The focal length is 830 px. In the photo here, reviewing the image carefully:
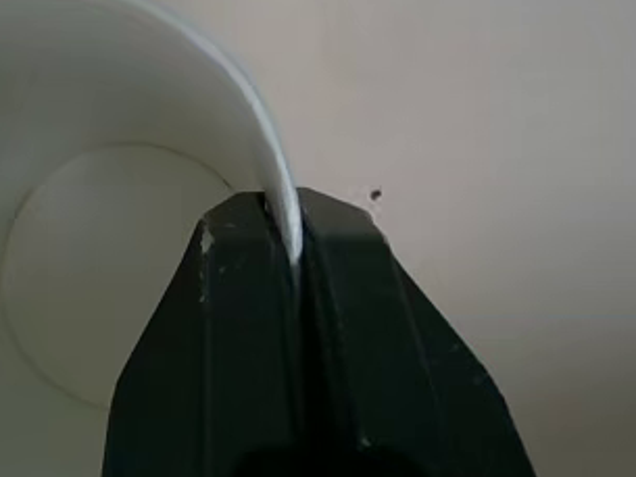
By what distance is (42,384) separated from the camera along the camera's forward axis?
0.135 meters

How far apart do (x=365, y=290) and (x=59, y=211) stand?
0.280ft

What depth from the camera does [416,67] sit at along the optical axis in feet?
0.580

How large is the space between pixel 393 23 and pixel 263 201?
102mm

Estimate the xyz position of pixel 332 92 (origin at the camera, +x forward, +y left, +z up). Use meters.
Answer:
(0.176, -0.003, 0.031)

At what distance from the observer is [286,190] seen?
0.260 feet

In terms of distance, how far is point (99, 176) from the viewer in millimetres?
144

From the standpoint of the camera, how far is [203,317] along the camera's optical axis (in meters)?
0.068

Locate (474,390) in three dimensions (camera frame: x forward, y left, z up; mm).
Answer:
(67, -12, -12)

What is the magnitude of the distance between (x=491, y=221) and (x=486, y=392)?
11.5 centimetres

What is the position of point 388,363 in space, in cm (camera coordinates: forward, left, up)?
(6.7, -0.5, -1.0)

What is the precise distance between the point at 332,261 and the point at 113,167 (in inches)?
3.20

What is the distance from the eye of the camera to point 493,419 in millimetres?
66

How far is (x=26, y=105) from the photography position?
0.355 feet

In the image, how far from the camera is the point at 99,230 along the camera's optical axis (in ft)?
0.468

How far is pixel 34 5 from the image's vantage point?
0.076m
